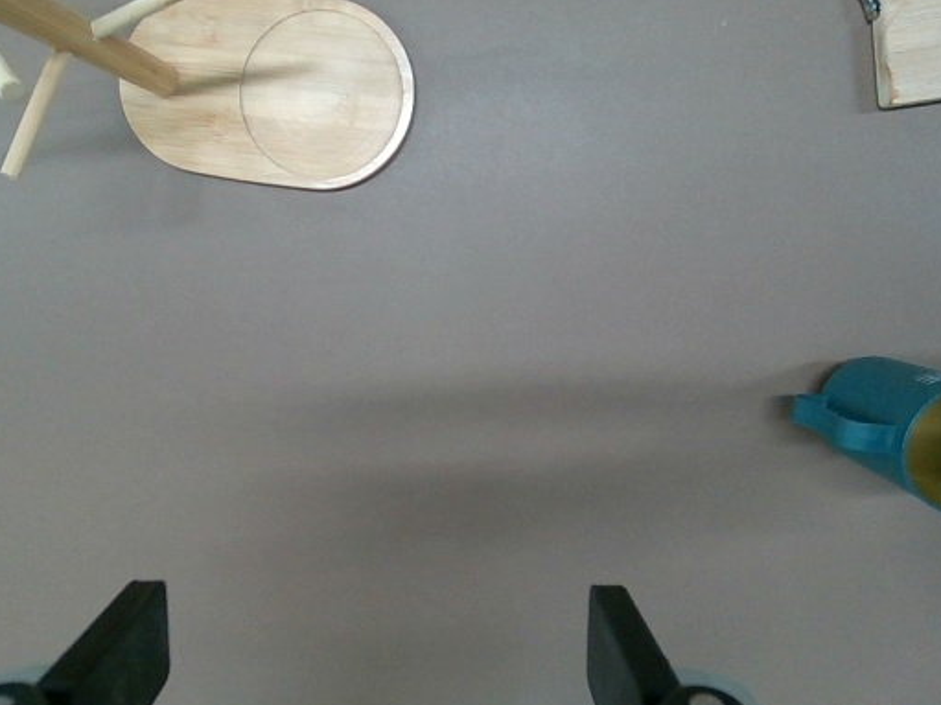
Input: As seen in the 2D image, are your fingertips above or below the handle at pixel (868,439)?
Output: below
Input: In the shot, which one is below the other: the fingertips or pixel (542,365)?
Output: the fingertips
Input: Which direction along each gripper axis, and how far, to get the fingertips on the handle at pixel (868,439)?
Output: right: 11.1in / down: 1.2in / forward: 10.7in
